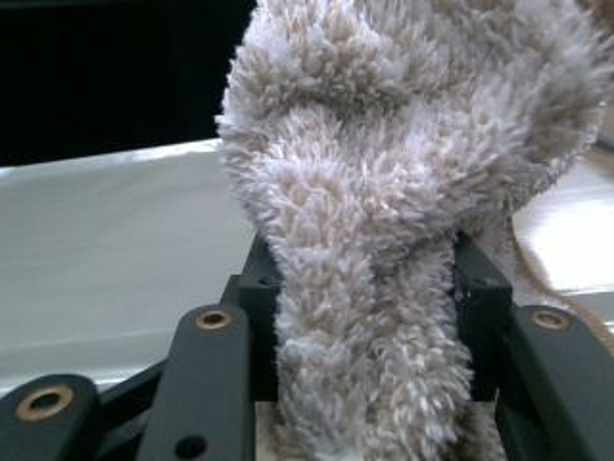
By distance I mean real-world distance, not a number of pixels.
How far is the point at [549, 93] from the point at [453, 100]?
18 mm
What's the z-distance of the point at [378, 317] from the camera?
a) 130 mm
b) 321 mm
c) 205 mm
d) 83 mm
d)
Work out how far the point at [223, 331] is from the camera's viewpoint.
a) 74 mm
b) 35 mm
a)
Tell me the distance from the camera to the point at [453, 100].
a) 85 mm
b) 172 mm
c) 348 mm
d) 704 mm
a)
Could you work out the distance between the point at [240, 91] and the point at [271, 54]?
10 mm
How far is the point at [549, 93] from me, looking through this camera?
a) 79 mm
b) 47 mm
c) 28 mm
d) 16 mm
a)
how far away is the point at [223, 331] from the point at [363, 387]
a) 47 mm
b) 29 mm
b)
